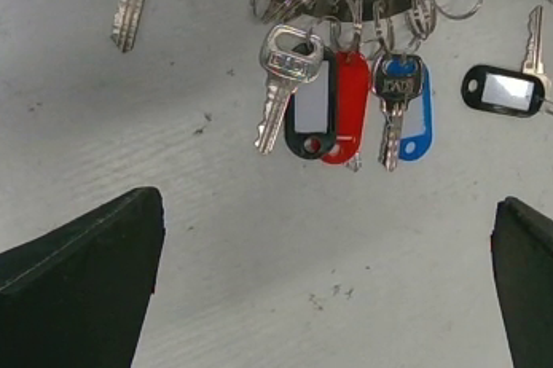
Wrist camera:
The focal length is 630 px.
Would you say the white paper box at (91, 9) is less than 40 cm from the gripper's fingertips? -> not in frame
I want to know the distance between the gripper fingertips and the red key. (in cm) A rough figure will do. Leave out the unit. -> 12
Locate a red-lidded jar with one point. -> not visible
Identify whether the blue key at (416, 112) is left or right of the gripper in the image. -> right
